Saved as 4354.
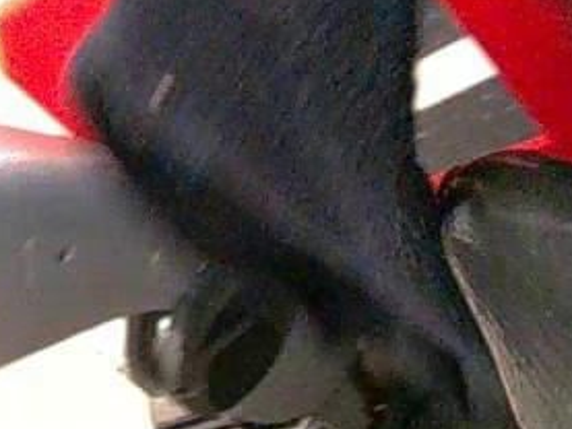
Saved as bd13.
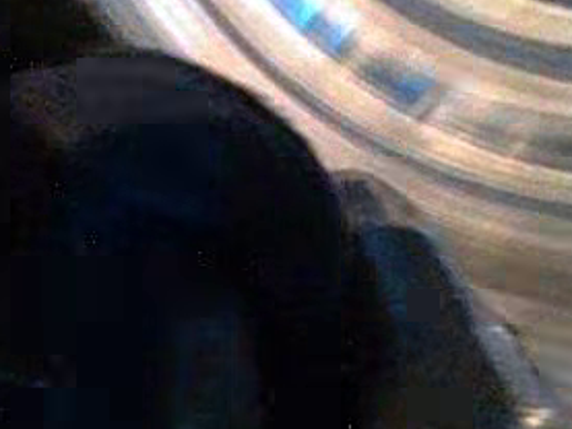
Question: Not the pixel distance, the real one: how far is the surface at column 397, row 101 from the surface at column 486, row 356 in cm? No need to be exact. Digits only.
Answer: 39

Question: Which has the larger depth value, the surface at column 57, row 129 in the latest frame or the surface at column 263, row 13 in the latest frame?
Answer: surface at column 263, row 13 in the latest frame

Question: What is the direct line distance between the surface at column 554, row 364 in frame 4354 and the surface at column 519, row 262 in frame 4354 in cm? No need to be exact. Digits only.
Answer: 1

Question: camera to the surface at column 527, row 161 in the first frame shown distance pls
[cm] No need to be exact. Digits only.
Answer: 9

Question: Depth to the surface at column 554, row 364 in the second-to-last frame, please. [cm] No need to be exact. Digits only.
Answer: 9

